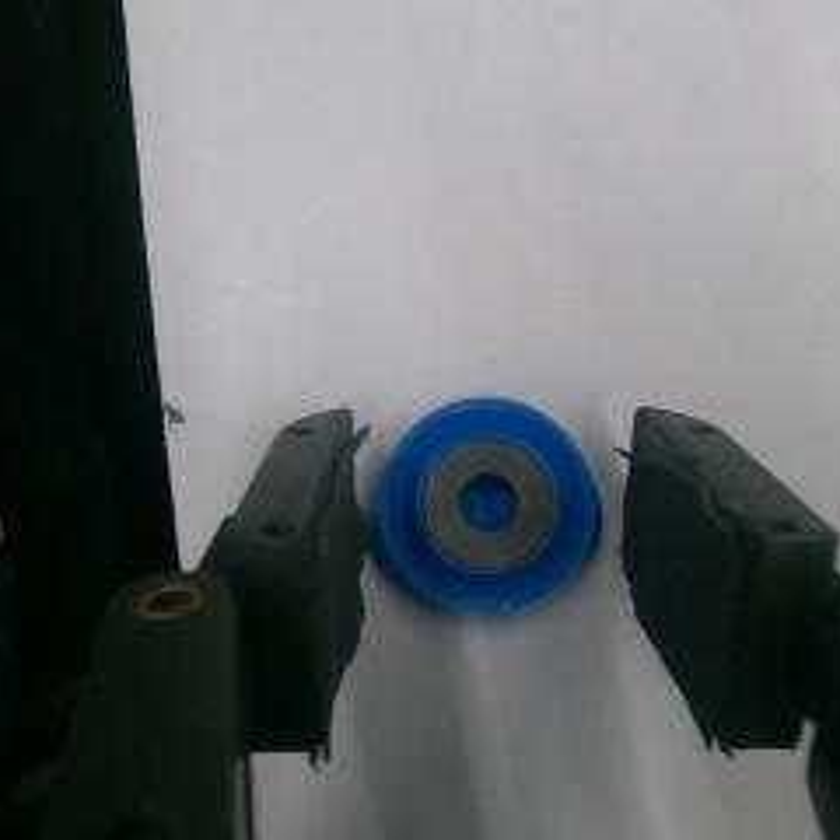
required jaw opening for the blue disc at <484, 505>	3.0 cm
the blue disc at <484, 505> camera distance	10.4 cm
